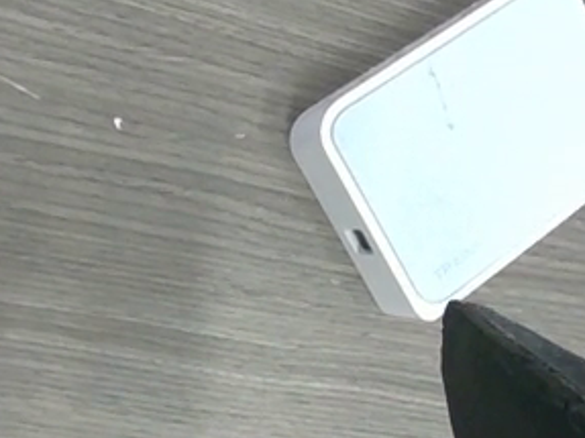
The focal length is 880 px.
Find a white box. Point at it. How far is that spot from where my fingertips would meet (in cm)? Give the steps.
Where the fingertips would meet: at (190, 323), depth: about 14.9 cm
White box: at (467, 145), depth: about 26.0 cm
Forward = object depth - fingertip depth = 26.0 - 14.9 = 11.1 cm
Right of the fingertips: about 8.0 cm
Down from the fingertips: about -3.9 cm
Distance = sqrt(forward^2 + right^2 + down^2) = sqrt(11.1^2 + 8.0^2 + (-3.9)^2) = 14.2 cm
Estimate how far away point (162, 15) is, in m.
0.254
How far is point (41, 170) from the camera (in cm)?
24.1
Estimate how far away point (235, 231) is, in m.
0.259
